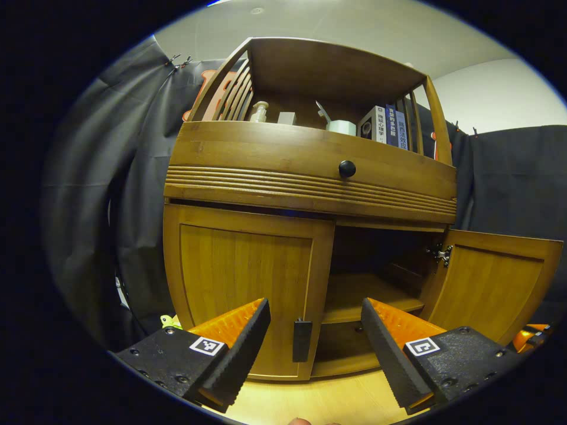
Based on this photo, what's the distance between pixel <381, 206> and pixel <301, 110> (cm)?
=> 54.5 cm
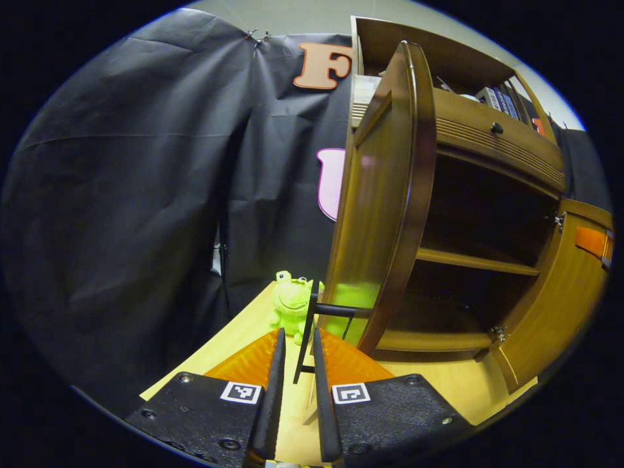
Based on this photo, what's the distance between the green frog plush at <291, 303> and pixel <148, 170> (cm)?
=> 48.7 cm
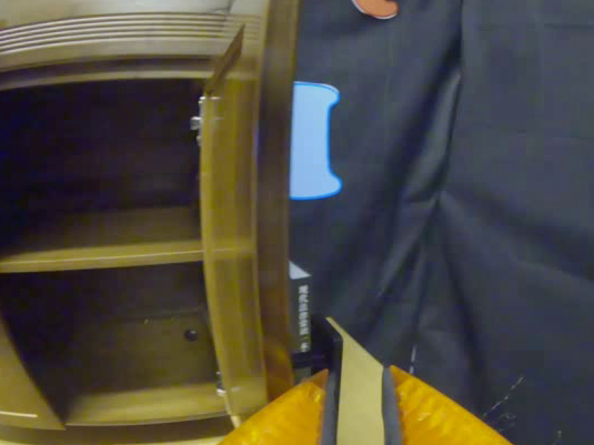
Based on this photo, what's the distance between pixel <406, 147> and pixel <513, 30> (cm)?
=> 52.0 cm
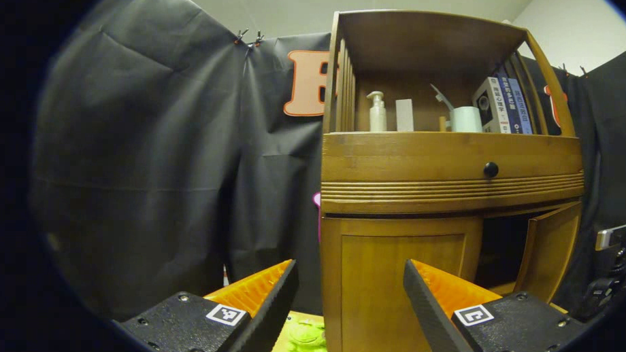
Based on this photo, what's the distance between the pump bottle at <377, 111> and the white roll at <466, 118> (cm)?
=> 24.2 cm
